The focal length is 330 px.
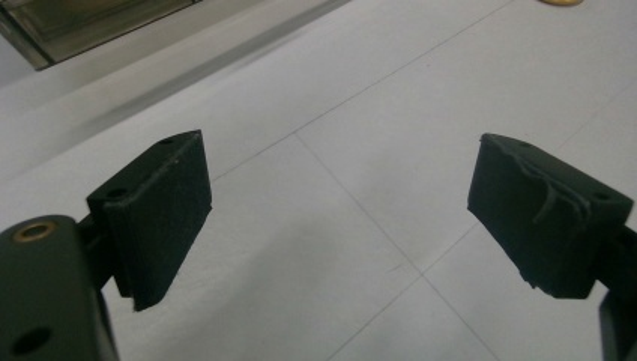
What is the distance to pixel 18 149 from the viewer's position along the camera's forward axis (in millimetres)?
162

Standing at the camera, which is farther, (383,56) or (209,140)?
(383,56)

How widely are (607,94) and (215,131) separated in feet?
0.740

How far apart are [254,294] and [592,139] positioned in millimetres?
191

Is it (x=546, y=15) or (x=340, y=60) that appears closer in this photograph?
(x=340, y=60)

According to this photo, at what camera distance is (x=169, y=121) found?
6.82 inches

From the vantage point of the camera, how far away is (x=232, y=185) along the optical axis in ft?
0.512

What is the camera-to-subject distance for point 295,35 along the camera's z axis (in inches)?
8.18

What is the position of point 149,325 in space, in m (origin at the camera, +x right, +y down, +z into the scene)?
(-0.066, 0.056, 0.126)

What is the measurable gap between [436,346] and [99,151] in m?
0.179

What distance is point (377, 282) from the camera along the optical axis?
0.449 feet

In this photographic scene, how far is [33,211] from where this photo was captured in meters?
0.146

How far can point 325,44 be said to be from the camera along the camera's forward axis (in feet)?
0.671

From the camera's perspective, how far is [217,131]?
0.561ft

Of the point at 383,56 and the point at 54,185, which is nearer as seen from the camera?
the point at 54,185

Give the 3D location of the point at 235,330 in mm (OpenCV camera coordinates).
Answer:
(-32, 58, 126)

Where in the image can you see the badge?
(561, 2)

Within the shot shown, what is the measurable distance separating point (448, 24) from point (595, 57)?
0.093 metres
